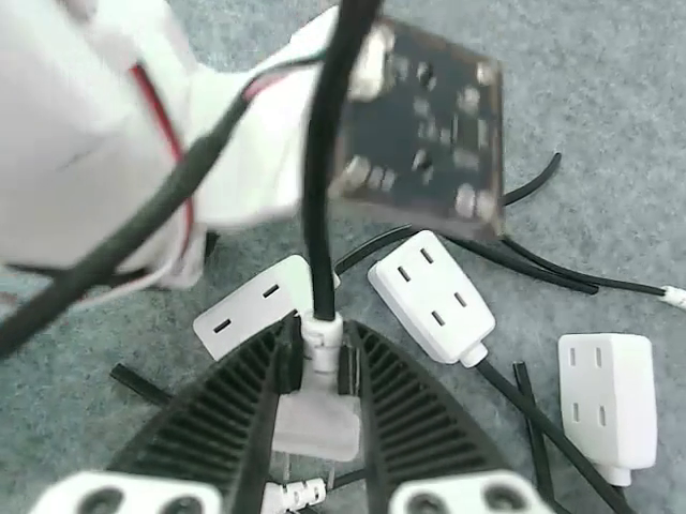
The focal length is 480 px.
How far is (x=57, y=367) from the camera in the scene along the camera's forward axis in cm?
19.1

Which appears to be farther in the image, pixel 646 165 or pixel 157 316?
pixel 646 165

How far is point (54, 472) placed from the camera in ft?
0.596

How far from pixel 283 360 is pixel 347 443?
0.121ft

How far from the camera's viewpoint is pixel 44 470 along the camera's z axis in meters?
0.182

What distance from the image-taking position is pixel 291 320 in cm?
12.5

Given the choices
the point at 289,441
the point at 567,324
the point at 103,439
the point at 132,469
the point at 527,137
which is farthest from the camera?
the point at 527,137

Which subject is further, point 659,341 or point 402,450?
point 659,341

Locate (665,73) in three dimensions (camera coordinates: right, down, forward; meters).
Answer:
(0.168, -0.099, 0.260)

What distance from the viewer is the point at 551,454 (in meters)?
0.203

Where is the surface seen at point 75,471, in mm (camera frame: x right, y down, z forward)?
(-105, 81, 183)

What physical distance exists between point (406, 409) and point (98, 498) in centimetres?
5.5

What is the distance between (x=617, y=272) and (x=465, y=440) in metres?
0.176

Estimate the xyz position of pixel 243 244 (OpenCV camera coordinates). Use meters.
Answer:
(-0.048, -0.006, 0.211)

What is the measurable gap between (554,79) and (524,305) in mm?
121

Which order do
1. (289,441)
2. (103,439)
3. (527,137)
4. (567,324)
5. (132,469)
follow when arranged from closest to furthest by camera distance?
1. (132,469)
2. (289,441)
3. (103,439)
4. (567,324)
5. (527,137)

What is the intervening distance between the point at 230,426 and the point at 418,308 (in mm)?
113

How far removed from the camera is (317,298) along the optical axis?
0.391ft

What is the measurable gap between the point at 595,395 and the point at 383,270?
96 millimetres

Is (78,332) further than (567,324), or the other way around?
(567,324)

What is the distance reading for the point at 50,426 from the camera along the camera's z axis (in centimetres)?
18.6

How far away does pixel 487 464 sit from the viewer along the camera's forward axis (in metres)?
0.082

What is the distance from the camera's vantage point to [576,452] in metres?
0.193
